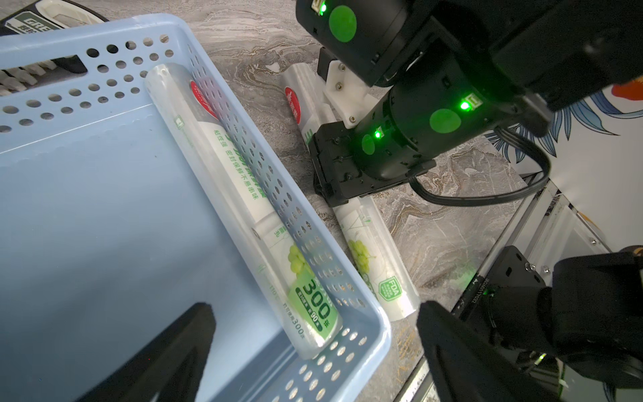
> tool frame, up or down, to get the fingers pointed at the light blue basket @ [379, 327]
down
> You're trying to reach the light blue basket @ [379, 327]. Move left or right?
right
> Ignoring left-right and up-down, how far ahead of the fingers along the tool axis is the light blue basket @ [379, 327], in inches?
1.8in
